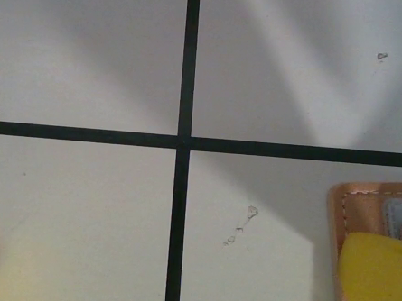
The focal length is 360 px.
Q1. how much do i slide the jaws over and up or down so they're lined up on the tan-pink leather-like folding card holder at x=338, y=213
A1. right by 1.9 in; up by 0.2 in

Q2. fingertips to the tan-pink leather-like folding card holder at x=338, y=213, forward component along the approach axis only?
A2. around 0.3 in

